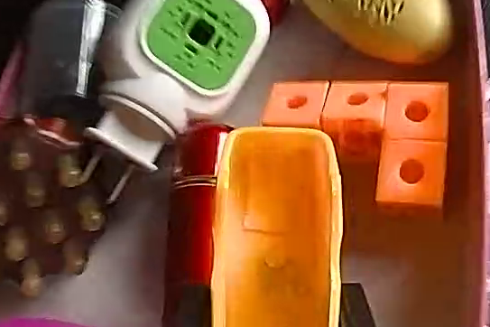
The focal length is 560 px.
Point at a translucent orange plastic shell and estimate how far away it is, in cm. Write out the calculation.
Location: (276, 288)
Endpoints: (210, 292), (341, 292)
Span in the image = 341 − 210 = 131 px
True span ≈ 2.5 cm
Distance = focal length × true span / span in the image = 560 × 2.5 / 131 = 10.7 cm
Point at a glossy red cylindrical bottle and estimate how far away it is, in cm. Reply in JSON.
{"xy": [195, 216], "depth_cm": 17.2}
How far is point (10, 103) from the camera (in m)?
0.221
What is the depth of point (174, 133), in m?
0.186
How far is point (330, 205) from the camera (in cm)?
10.9
